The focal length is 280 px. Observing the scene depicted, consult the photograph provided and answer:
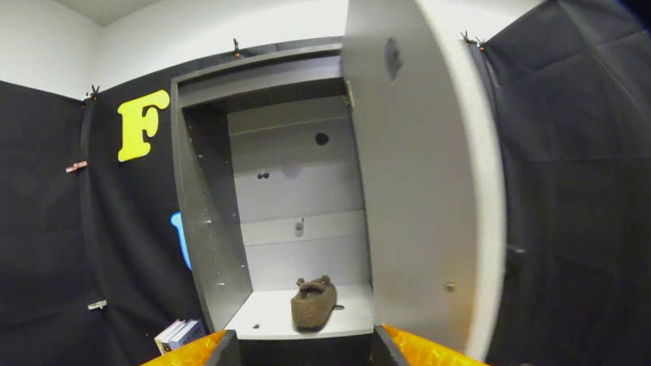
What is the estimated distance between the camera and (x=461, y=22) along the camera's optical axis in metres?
1.012

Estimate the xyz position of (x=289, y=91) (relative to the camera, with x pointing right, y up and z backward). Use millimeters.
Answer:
(-70, 216, -553)

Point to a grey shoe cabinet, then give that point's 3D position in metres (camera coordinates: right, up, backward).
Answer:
(203, 219), at (-0.250, -0.082, -0.537)

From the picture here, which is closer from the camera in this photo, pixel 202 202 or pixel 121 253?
pixel 202 202

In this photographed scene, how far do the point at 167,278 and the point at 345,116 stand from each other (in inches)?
34.90

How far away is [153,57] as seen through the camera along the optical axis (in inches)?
36.59

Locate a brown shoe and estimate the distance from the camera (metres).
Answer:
[313,301], 0.505 metres

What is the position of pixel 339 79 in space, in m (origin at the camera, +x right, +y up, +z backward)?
(0.028, 0.218, -0.489)

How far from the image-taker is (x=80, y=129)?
88.1cm

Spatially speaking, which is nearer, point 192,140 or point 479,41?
point 192,140

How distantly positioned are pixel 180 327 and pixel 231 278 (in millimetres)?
274

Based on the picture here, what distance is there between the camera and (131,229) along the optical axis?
868 millimetres

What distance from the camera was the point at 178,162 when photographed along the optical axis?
18.19 inches

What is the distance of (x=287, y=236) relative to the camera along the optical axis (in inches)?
30.38

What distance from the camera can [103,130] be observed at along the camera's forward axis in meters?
0.884

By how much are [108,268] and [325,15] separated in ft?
4.948

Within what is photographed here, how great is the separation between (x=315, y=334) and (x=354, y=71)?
0.537m

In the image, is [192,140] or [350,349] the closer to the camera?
[192,140]

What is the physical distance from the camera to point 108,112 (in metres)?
0.889
